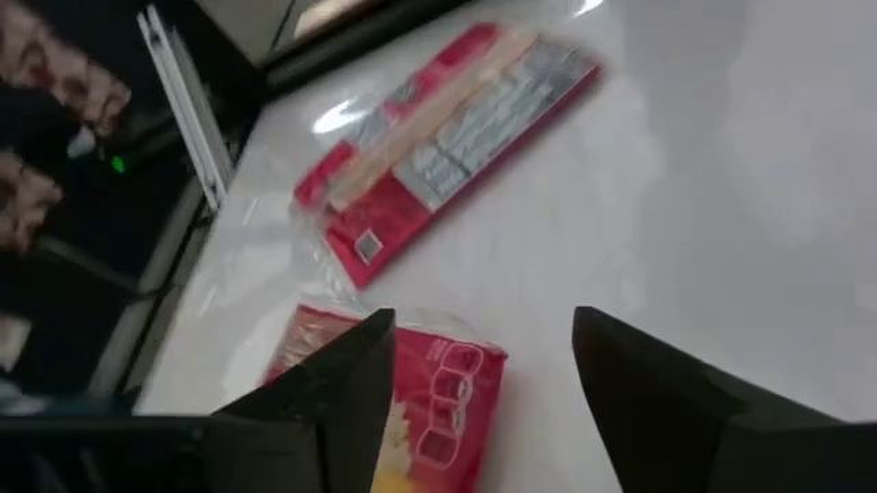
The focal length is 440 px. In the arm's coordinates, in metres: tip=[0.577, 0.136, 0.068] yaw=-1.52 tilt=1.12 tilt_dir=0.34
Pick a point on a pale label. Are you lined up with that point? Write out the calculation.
Pale label: pixel (473, 134)
Going straight down, the gripper lands at: (554, 394)
Error right in the image ≈ -0.014 m
Error up in the image ≈ 0.125 m
Image right, in the arm's axes = (cos(yaw), sin(yaw)) = (cos(-1.52), sin(-1.52)) = (0.051, -0.999)
Image up, in the arm's axes = (-sin(yaw), cos(yaw)) = (0.999, 0.051)
Move = error right × image right + error up × image up = -0.014 × (0.051, -0.999) + 0.125 × (0.999, 0.051) = (0.124, 0.020) m
Goal = tip + move = (0.577, 0.136) + (0.124, 0.020) = (0.701, 0.156) m
Distance to move = √(0.124² + 0.020²) = 0.126 m
Lined up (within 0.02 m)? 0.126 ≥ 0.02, so no
